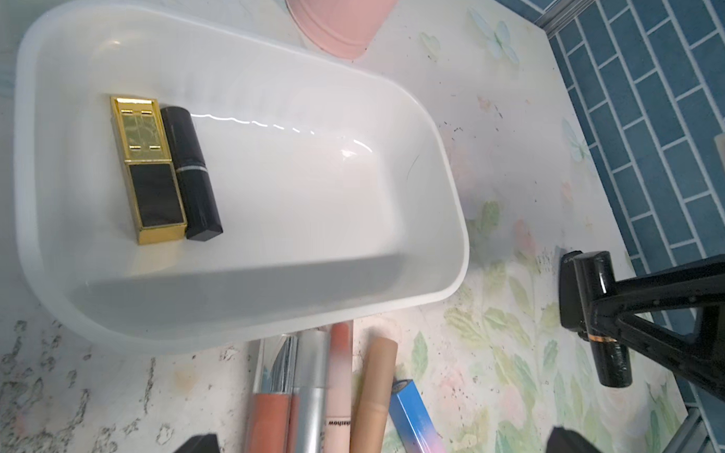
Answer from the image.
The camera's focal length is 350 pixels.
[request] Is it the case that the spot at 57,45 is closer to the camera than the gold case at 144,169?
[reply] Yes
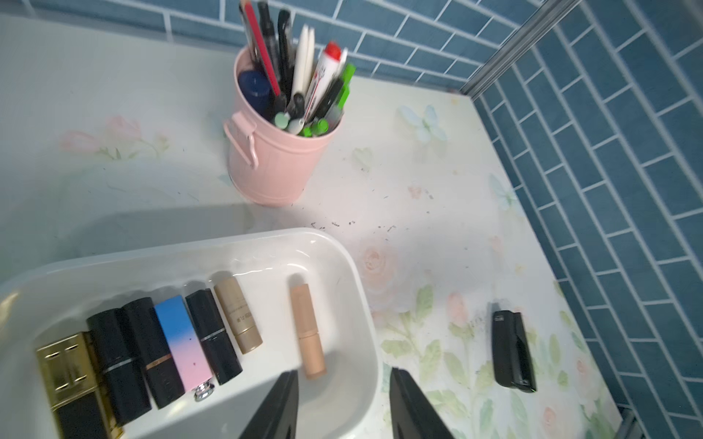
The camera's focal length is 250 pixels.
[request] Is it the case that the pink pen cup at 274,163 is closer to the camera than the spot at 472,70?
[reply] Yes
